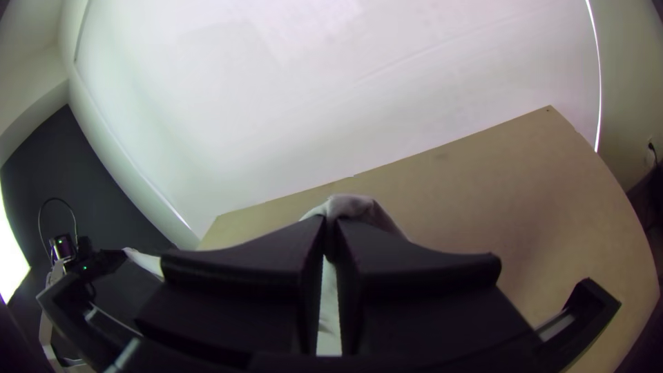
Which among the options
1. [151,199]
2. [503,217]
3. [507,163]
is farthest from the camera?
[151,199]

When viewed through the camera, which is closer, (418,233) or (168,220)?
(418,233)

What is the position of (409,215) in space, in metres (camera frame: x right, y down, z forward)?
(0.143, 0.105, 0.403)

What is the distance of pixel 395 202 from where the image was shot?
0.454 meters

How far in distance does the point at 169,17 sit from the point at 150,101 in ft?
1.117

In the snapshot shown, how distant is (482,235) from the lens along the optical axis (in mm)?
283

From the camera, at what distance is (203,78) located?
0.575 metres

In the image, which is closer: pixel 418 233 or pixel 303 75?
pixel 418 233

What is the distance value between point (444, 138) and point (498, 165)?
17.5 cm

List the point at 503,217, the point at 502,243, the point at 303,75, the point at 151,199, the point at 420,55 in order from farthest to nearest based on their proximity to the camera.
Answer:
the point at 151,199, the point at 303,75, the point at 420,55, the point at 503,217, the point at 502,243

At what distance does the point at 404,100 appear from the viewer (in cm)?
49.6

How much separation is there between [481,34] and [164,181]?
1303 mm

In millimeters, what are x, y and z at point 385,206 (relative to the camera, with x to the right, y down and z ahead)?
(110, 98, 458)

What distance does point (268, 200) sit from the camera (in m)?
0.772

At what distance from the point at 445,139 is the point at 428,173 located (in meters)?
0.117

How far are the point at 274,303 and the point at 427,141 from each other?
1.820 feet

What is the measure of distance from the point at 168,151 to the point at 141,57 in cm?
39.4

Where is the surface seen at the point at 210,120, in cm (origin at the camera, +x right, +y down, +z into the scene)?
(-36.7, -11.4, 65.6)

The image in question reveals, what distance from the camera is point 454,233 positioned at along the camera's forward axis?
32.0 cm

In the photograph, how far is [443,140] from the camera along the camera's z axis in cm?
51.8

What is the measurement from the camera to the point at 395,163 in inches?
21.89

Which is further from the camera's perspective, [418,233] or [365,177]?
[365,177]

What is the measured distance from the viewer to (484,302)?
1.30 inches
